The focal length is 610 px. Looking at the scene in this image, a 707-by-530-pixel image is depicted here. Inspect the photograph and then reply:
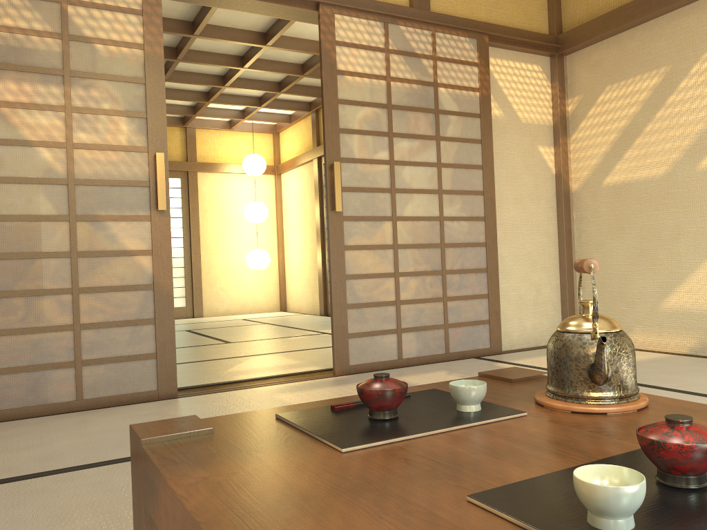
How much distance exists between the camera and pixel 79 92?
3069mm

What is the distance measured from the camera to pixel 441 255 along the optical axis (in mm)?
4098

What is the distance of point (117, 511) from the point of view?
5.48 feet

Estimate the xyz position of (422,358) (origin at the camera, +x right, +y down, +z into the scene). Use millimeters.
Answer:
(453, 611, 3998)

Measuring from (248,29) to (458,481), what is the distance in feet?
19.4

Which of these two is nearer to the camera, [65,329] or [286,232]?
[65,329]

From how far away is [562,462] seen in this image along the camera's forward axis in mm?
892

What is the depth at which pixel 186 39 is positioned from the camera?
598 cm

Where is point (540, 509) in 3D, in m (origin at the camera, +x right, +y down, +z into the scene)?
(0.22, 0.28, 0.71)

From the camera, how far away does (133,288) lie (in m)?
3.16

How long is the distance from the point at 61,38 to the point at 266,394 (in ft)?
6.76

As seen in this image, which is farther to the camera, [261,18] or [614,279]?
[261,18]

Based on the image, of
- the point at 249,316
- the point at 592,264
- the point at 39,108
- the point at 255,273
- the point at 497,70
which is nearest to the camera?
the point at 592,264

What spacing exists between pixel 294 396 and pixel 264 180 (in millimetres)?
7157

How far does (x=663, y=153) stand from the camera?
160 inches

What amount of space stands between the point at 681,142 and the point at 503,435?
3.62m

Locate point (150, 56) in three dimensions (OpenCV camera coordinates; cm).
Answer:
(-107, -110, 323)

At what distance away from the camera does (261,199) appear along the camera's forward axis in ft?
32.3

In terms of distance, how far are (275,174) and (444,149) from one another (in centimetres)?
610

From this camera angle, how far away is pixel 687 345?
156 inches

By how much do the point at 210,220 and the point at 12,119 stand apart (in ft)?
21.5

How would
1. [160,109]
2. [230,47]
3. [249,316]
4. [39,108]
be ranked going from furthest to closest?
[249,316] > [230,47] > [160,109] > [39,108]

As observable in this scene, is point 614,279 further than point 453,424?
Yes
